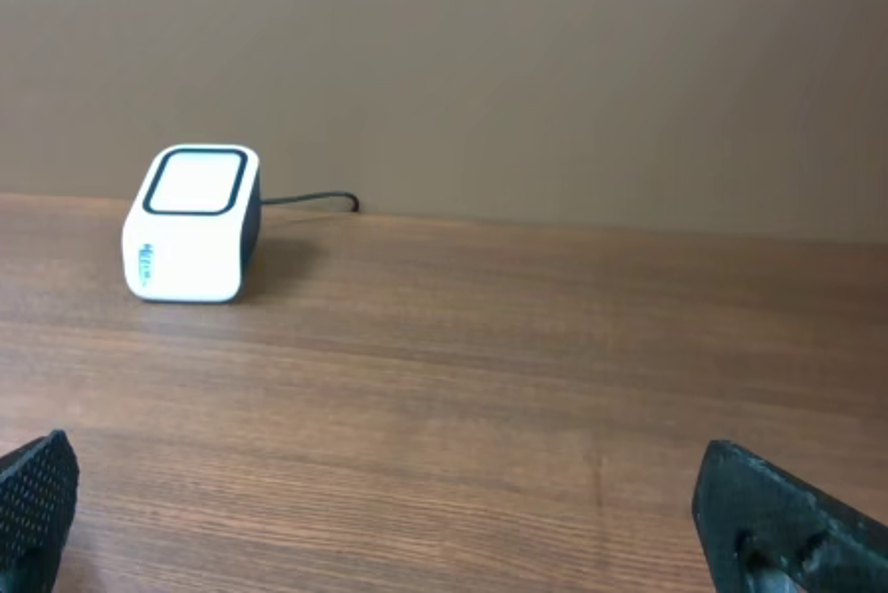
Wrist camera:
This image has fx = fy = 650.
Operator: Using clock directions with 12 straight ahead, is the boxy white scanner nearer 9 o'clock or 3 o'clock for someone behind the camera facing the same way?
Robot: 9 o'clock
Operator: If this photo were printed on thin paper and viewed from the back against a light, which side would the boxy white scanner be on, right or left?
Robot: right
